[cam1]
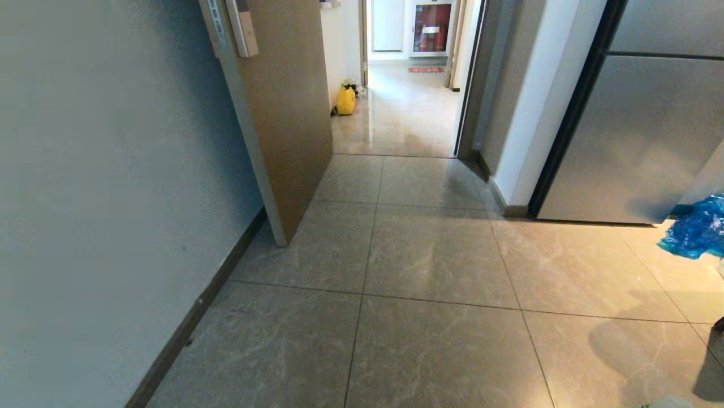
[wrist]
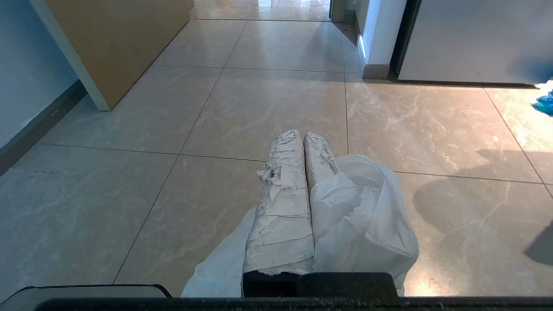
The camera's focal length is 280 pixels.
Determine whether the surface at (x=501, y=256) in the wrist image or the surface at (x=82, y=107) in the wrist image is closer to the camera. surface at (x=501, y=256) in the wrist image
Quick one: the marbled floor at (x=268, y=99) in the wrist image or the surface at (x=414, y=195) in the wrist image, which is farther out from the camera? marbled floor at (x=268, y=99) in the wrist image
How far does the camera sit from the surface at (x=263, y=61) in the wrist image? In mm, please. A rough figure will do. 1503
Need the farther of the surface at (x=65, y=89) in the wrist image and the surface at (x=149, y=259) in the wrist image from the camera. surface at (x=65, y=89) in the wrist image
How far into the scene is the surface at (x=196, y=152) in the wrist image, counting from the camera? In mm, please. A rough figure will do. 1051
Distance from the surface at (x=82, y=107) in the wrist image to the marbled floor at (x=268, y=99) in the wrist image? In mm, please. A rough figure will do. 854
